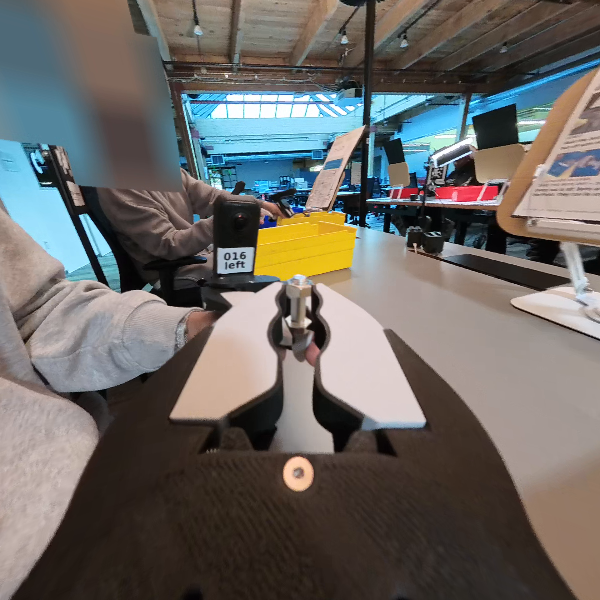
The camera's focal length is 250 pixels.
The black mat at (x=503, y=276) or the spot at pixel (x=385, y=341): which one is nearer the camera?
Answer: the spot at pixel (x=385, y=341)
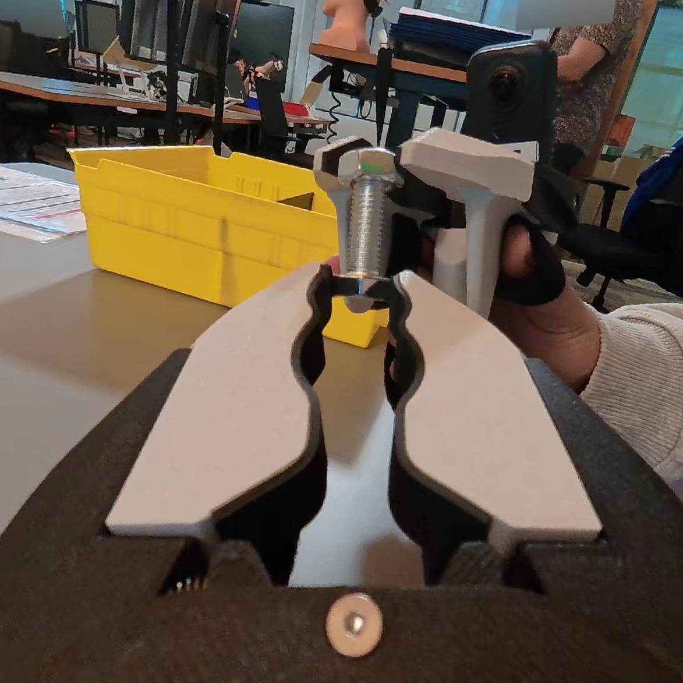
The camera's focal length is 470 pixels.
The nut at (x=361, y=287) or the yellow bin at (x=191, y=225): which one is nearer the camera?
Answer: the nut
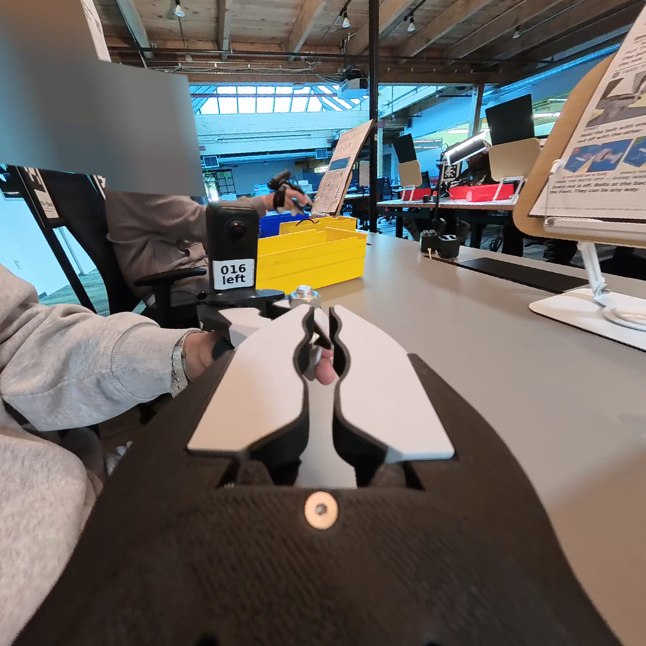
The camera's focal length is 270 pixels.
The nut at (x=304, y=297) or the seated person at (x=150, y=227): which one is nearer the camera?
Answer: the nut
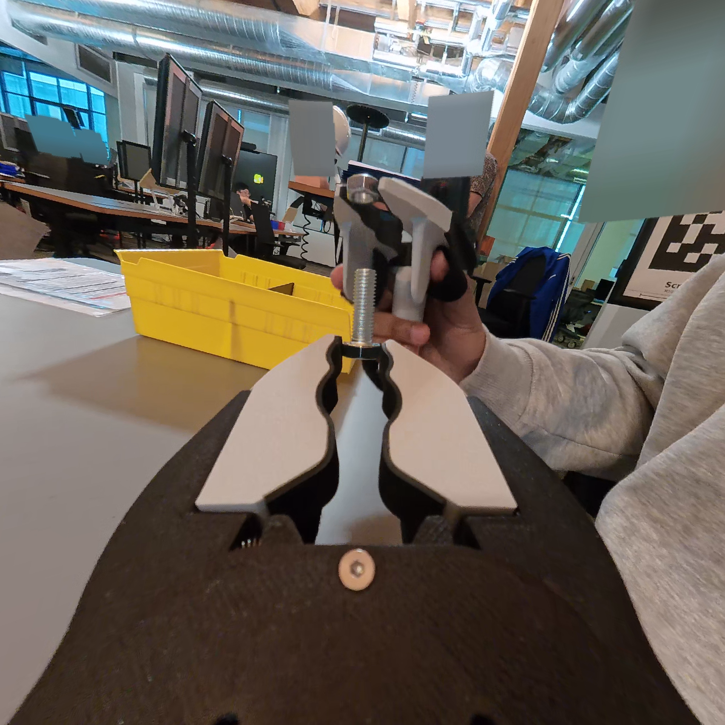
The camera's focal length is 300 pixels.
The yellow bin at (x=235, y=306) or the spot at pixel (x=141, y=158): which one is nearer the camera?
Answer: the yellow bin at (x=235, y=306)
